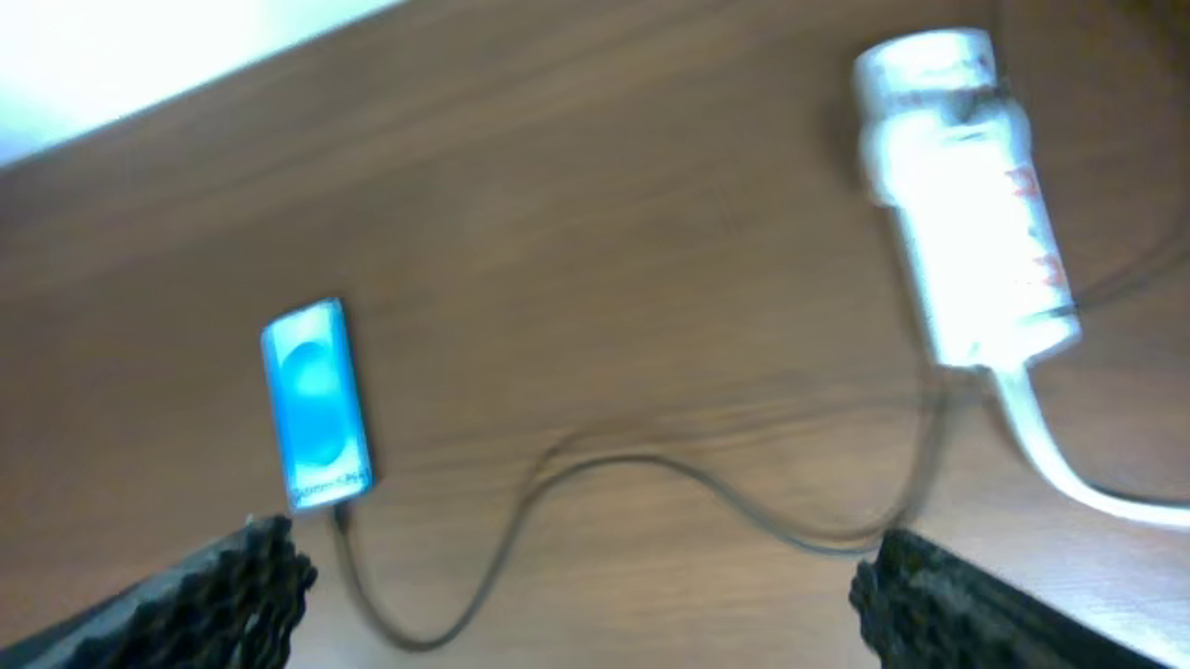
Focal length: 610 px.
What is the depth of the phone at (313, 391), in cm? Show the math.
Actual size ~ 16.0 cm
Opposite edges: (299, 309), (332, 502)
Apparent size = sqrt((332 - 299)**2 + (502 - 309)**2) = 196 px
Distance from the camera = focal length * actual size / apparent size = 610 * 16.0 / 196 = 49.8 cm
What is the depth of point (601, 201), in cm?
44.9
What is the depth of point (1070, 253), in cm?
35.9
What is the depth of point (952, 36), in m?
0.369
